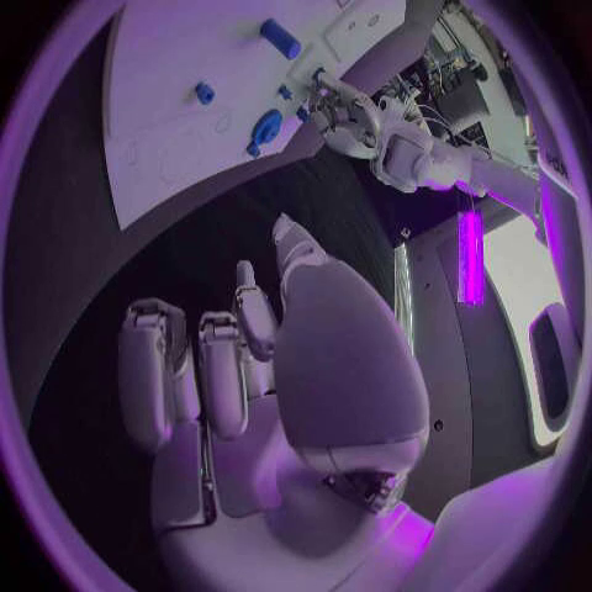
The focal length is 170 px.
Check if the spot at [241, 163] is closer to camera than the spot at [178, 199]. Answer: no
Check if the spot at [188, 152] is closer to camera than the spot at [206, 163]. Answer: yes
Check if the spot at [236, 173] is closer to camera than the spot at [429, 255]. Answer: yes
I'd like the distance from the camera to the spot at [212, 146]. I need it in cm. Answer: 17.9 cm
